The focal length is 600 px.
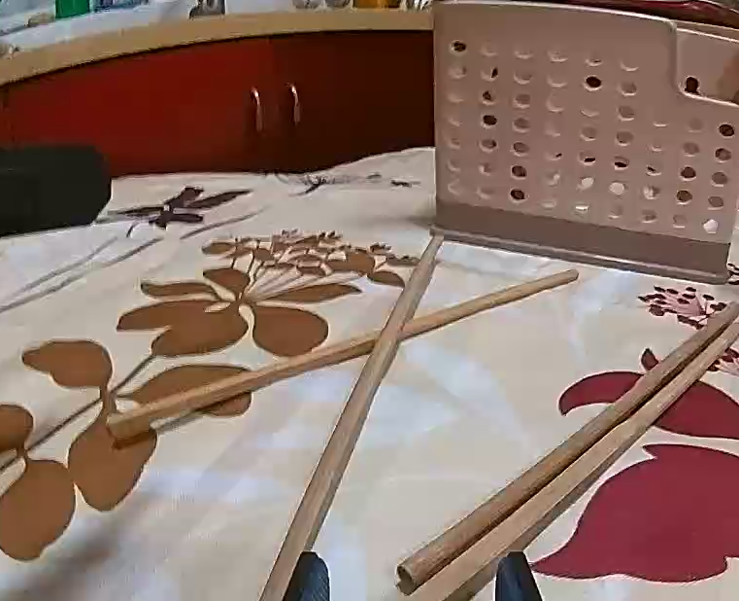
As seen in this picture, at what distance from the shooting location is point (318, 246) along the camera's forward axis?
363 mm

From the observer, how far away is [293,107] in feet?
3.080

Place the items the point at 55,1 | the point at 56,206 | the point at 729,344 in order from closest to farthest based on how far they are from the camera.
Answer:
the point at 56,206, the point at 729,344, the point at 55,1

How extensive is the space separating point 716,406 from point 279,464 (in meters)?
0.163

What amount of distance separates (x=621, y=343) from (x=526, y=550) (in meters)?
0.131

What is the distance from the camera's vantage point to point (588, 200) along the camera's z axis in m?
0.321

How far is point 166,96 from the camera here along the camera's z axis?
0.823m

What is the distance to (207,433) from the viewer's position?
0.200 meters

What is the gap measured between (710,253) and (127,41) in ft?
2.563

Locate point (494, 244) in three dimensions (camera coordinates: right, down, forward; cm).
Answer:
(7.4, -3.5, 35.3)

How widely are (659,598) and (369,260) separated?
244 millimetres

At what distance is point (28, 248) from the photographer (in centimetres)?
43.7

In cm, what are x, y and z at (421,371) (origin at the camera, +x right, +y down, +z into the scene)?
(2.0, 2.7, 22.8)

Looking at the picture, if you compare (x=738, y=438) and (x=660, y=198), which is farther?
(x=660, y=198)

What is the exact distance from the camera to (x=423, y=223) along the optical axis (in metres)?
0.402

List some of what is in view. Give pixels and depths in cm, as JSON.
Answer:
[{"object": "pink perforated utensil holder", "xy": [584, 136], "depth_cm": 30.9}]

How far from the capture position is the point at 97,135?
788mm

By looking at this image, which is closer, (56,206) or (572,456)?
(56,206)
